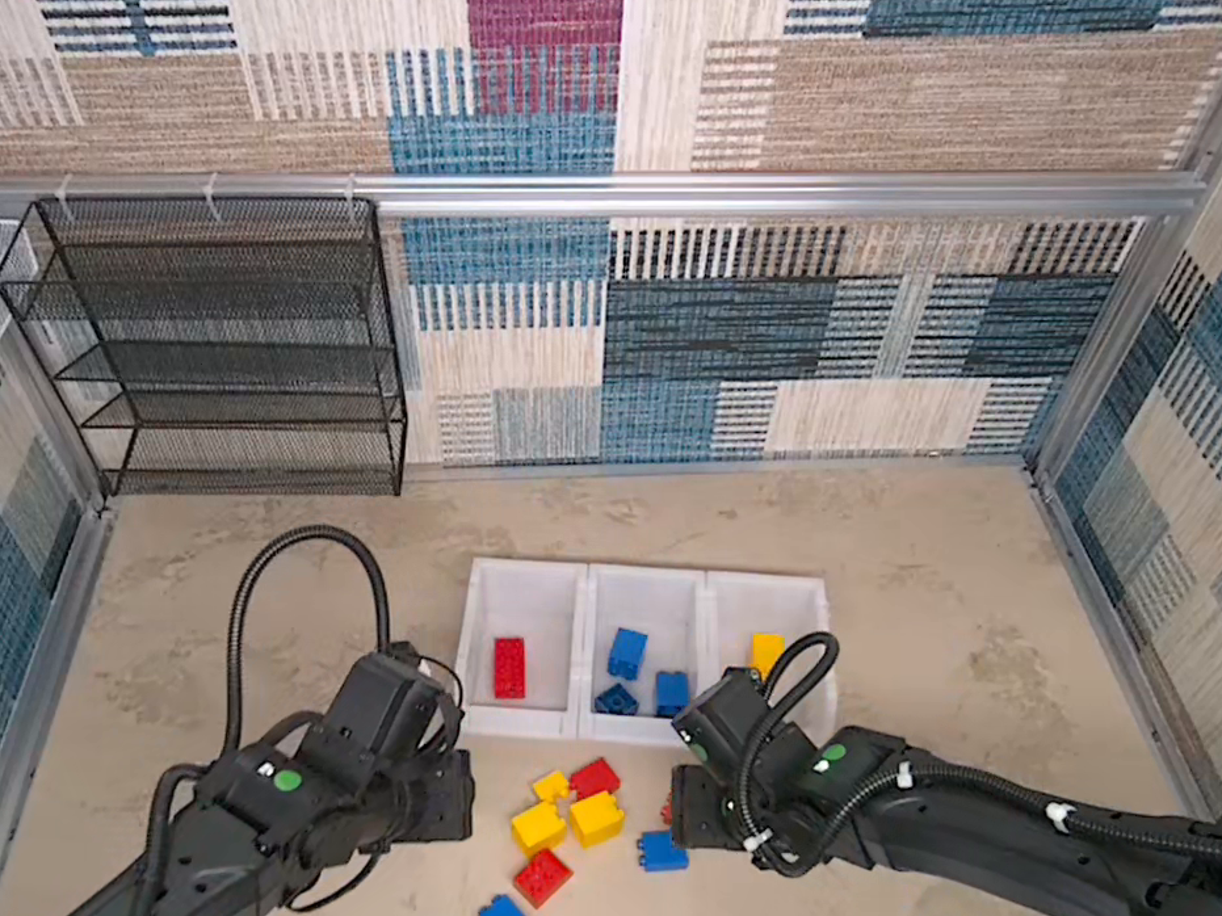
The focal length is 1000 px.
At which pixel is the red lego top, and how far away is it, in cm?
(597, 778), 95.7 cm
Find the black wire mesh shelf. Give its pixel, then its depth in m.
(187, 347), 1.113 m
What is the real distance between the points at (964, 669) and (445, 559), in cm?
57.5
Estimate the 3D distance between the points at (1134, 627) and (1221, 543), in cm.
16.7
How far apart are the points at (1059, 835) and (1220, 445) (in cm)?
64.4
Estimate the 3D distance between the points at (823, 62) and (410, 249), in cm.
43.0
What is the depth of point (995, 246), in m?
1.043
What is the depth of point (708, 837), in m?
0.787
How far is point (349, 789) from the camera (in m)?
0.608
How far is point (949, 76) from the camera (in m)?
0.896
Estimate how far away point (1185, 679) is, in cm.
102.5
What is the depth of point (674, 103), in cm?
91.2
